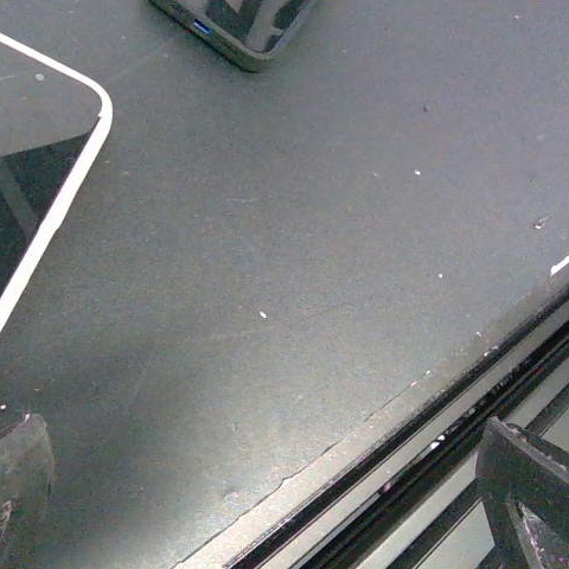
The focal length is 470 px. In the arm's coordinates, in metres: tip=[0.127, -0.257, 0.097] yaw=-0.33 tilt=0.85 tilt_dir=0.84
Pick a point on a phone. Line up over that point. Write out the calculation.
Phone: at (249, 30)
Where the gripper would land: (168, 445)
Error right in the picture ≈ 0.026 m
Error up in the picture ≈ 0.204 m
Picture right, in the arm's axes = (cos(yaw), sin(yaw)) = (cos(-0.33), sin(-0.33)) = (0.946, -0.324)
Picture up, in the arm's axes = (-sin(yaw), cos(yaw)) = (0.324, 0.946)
Move = error right × picture right + error up × picture up = 0.026 × (0.946, -0.324) + 0.204 × (0.324, 0.946) = (0.091, 0.185) m
Target = tip + move = (0.127, -0.257) + (0.091, 0.185) = (0.218, -0.072) m
Distance to move = √(0.091² + 0.185²) = 0.206 m
Already lined up (within 0.02 m)? 0.206 ≥ 0.02, so no
